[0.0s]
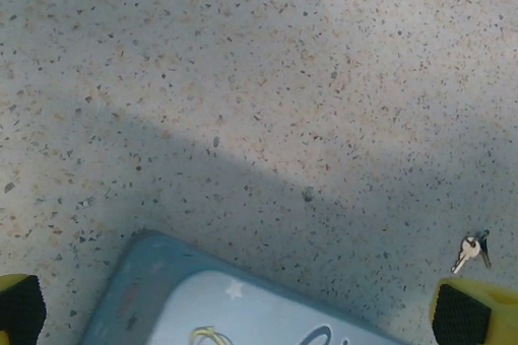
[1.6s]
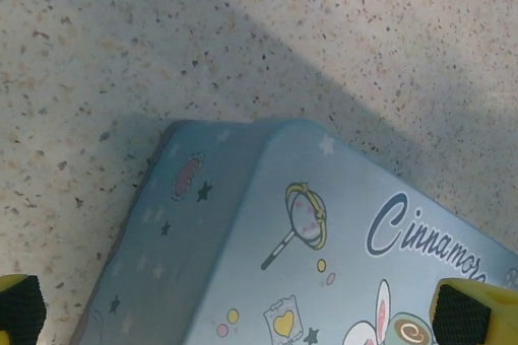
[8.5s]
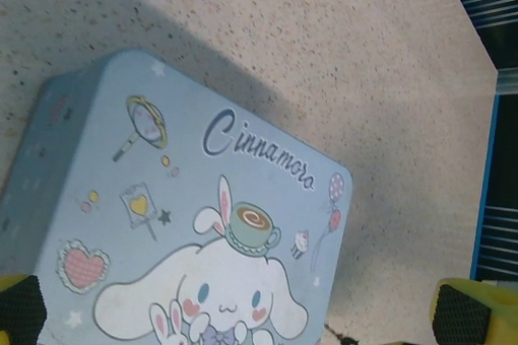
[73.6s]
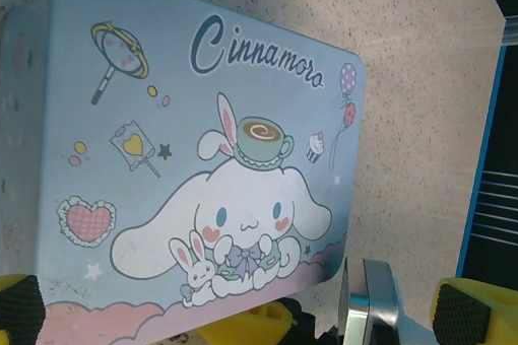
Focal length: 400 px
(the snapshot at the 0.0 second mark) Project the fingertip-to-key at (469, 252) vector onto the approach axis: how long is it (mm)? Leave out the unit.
156
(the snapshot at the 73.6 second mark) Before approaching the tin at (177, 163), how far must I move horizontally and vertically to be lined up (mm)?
left: 21 and up: 3
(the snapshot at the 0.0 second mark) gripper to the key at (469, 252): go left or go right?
right
